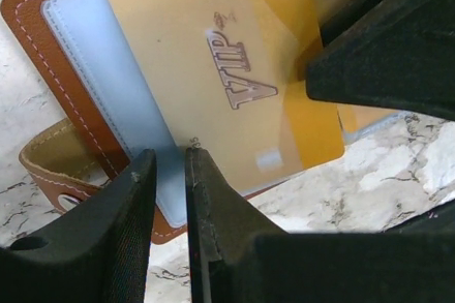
Where along the depth axis is the gold-tan credit card marked VIP seen at <215, 44>, counting from the camera? Answer in centimeters. Leave out the unit.
13.4
For the next grasp on the gold-tan credit card marked VIP seen at <215, 44>, shift left or shift right?
right
